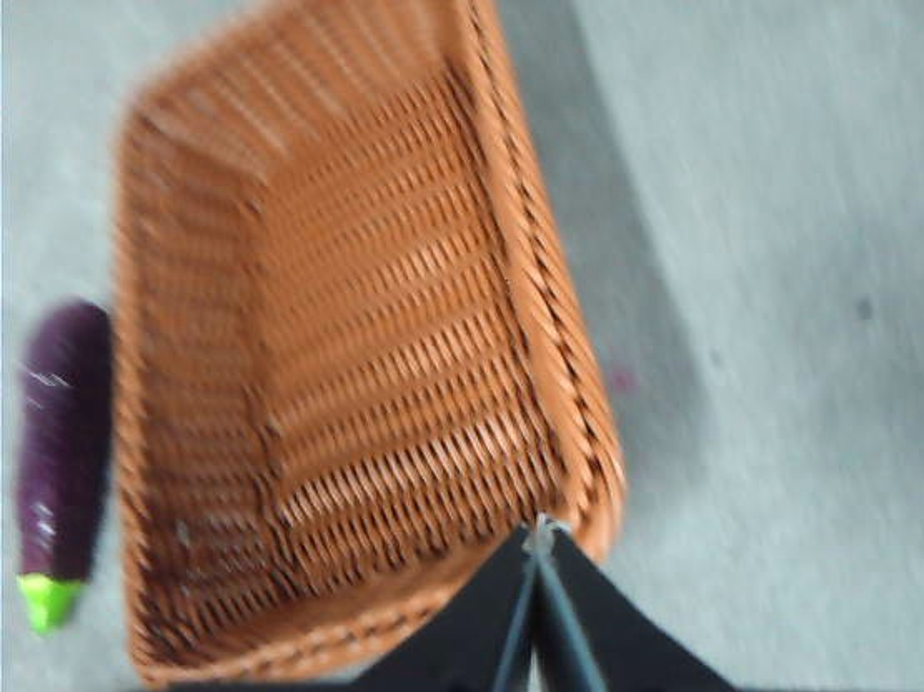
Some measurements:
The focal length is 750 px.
From the fingertips, how far forward (along the gripper axis) is the basket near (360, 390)? In centimetres, please.
=> About 18.1 cm.
Lateral shift needed to align the end effector with the basket? In centimetres, please.
=> Should be 7.8 cm to the left.
The gripper needs to line up with the eggplant; what side-to-side move does that take? In centimetres, please.
=> For the eggplant: 22.7 cm to the left.
What forward distance along the gripper's pointing direction separates the fingertips from the eggplant? In centimetres, please.
=> Close to 19.9 cm.
